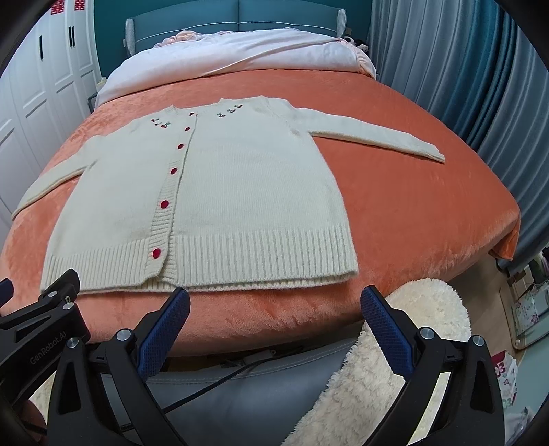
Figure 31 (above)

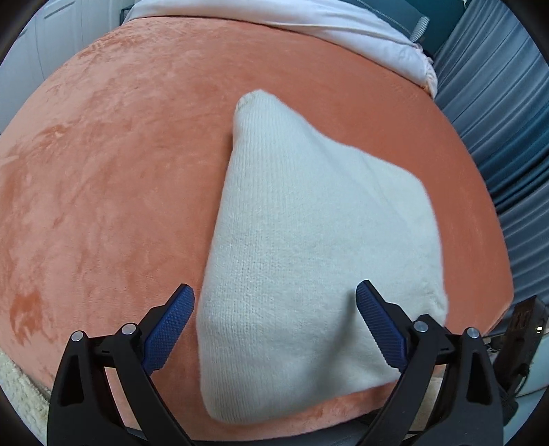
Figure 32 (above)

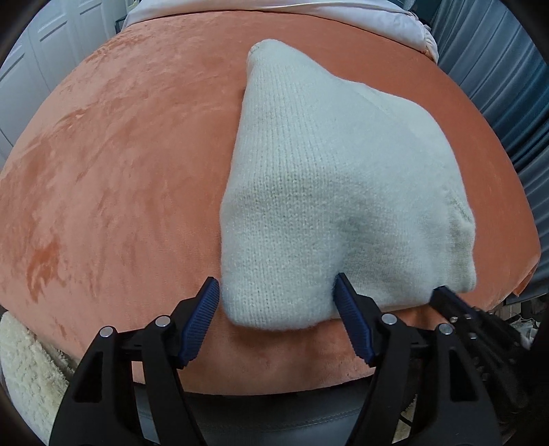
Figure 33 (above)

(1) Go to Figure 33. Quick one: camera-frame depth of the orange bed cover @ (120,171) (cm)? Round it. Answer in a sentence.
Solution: The orange bed cover @ (120,171) lies at roughly 17 centimetres from the camera.
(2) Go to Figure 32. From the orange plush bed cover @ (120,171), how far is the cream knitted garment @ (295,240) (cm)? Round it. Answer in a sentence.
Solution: The distance of the orange plush bed cover @ (120,171) from the cream knitted garment @ (295,240) is about 19 centimetres.
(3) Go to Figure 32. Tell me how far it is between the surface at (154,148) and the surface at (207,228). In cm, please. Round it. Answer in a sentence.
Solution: In the real scene, the surface at (154,148) and the surface at (207,228) are separated by 12 centimetres, point to point.
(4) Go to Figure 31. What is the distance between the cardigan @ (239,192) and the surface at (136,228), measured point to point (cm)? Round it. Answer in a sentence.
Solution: The cardigan @ (239,192) and the surface at (136,228) sit about 15 centimetres from each other.
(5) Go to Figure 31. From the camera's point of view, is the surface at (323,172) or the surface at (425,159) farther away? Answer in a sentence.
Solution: Comparing the surface at (425,159) with the surface at (323,172), the object at greater depth is the surface at (425,159).
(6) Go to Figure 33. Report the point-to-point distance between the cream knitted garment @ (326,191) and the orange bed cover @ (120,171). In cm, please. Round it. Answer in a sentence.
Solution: Going straight from the cream knitted garment @ (326,191) to the orange bed cover @ (120,171) covers 20 centimetres.
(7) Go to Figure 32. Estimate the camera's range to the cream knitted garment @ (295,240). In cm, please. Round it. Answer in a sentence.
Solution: From the look of it, the cream knitted garment @ (295,240) is 12 centimetres from the camera.
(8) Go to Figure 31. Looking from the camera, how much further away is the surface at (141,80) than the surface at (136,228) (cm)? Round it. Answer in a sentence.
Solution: How much farther the surface at (141,80) is than the surface at (136,228) from the camera: 44 centimetres.
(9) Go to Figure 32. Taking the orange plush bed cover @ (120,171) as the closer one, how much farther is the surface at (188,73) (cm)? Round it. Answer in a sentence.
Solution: The difference in camera distance, the surface at (188,73) minus the orange plush bed cover @ (120,171), is 10 centimetres.
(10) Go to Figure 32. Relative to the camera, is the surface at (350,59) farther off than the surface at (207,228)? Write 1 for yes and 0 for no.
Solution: 1
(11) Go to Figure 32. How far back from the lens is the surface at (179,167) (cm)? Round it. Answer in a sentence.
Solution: The surface at (179,167) sits 20 centimetres from the camera.
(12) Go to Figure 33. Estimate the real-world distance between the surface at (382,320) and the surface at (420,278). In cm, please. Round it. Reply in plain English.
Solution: Straight-line distance, the surface at (382,320) to the surface at (420,278): 9 centimetres.
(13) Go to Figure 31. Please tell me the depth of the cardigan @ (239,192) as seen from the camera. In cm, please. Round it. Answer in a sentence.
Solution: Along the camera's viewing axis, the cardigan @ (239,192) is 28 centimetres out.
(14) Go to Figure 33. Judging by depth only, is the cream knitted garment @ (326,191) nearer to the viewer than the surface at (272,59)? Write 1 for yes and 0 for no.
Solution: 1
